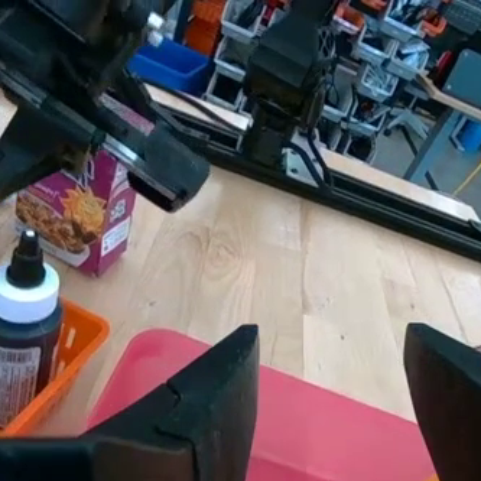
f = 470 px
From the wrist camera view, how far is the pink bin seen at x=283, y=432 from the fingertips, in inches? Answer: ~7.6 inches
